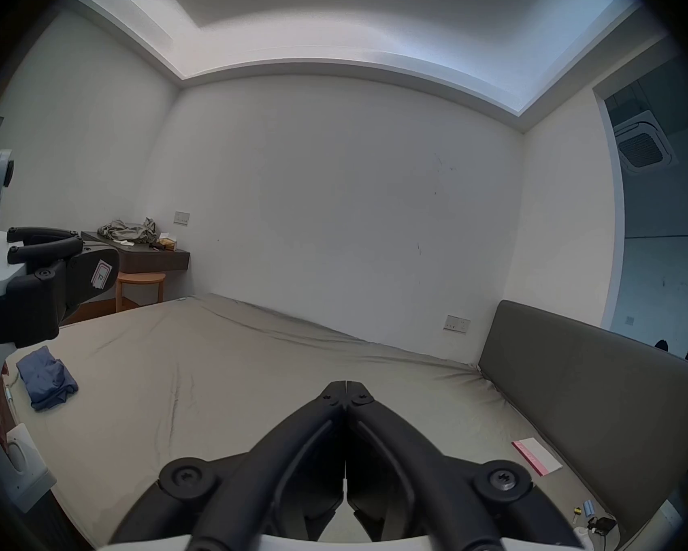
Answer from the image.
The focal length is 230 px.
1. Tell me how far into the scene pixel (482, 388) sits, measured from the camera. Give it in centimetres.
101.5cm
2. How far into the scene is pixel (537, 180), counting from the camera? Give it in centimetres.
110.6cm
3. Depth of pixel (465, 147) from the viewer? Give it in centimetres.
131.2cm
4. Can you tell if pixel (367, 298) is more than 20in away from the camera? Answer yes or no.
Yes
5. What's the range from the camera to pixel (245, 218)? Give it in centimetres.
147.4cm
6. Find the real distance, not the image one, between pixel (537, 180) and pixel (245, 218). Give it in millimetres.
2032mm
